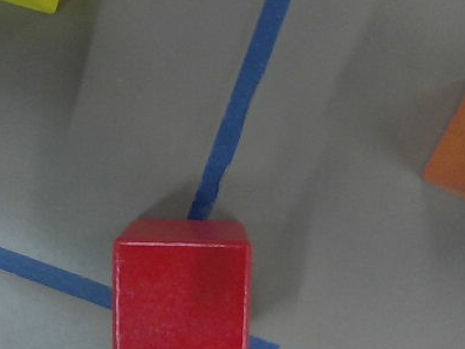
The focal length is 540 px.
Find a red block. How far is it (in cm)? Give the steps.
Location: (182, 272)
Edges: (113, 293), (248, 297)
Size in pixels = sqrt((248 - 113)**2 + (297 - 293)**2) = 135 px
Actual size ~ 4.8 cm
Depth = focal length * actual size / size in pixels = 540 * 4.8 / 135 = 19.2 cm
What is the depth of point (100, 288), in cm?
24.4
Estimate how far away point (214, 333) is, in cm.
19.3
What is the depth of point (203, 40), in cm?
22.6
